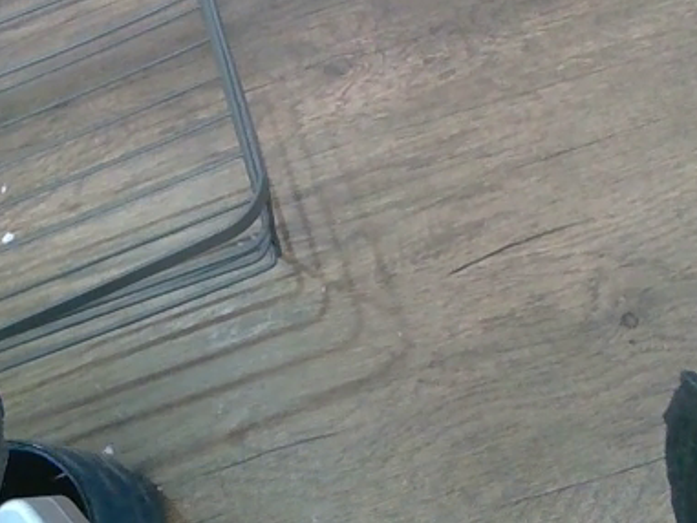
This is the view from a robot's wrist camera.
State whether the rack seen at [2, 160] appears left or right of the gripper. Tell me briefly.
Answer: Confirmed: left.
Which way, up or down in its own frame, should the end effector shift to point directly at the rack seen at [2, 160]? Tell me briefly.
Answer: Shift down.
